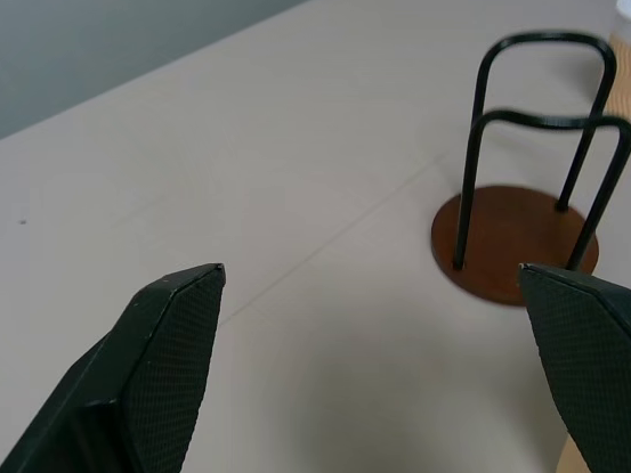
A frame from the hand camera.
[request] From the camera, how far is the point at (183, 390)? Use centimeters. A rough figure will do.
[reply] The camera is 8 cm from the point at (183, 390).
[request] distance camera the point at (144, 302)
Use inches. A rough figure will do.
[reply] That's 3 in.
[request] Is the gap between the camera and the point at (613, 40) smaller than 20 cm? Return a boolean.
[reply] false
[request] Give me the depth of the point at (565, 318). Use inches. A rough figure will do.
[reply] Roughly 3 in.
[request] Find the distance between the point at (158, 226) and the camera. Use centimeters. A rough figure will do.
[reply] 37 cm or so.
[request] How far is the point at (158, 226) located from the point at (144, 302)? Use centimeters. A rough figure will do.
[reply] Straight line: 31 cm.
